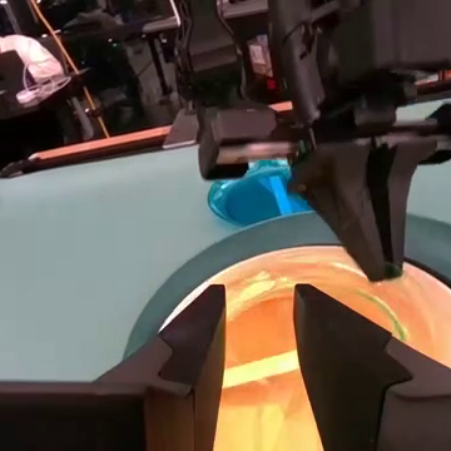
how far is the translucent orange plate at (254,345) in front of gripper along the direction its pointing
11.2 cm

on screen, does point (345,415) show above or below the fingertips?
below

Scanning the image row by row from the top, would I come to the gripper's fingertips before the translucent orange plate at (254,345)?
yes

